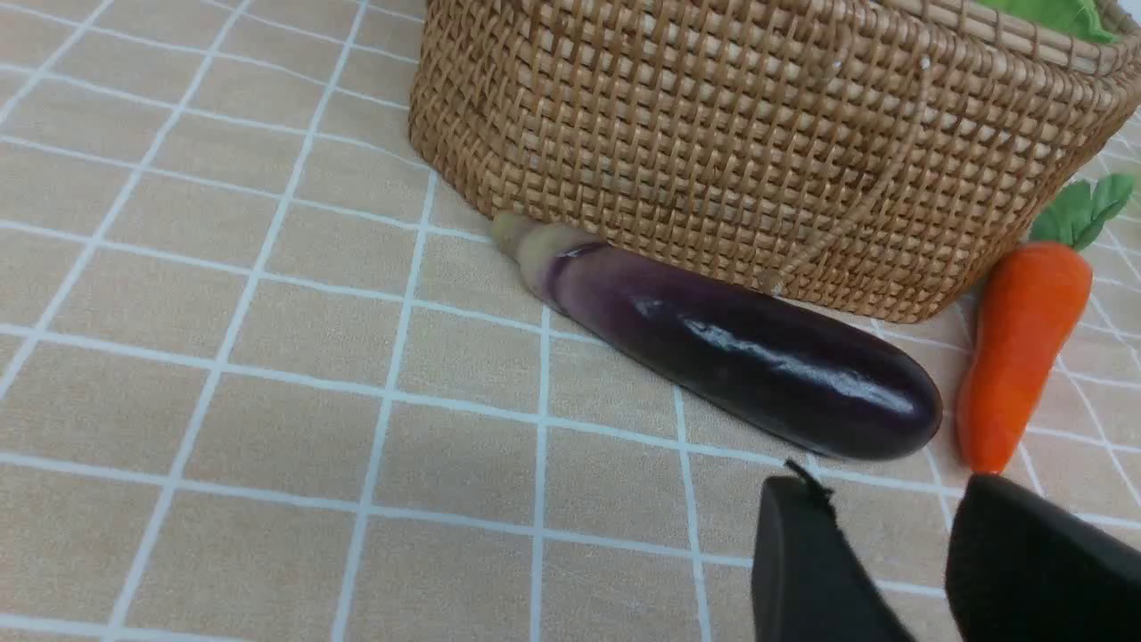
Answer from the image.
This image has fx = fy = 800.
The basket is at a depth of 27.4 cm.
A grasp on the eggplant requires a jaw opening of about 3.9 cm.
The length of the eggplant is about 16.0 cm.
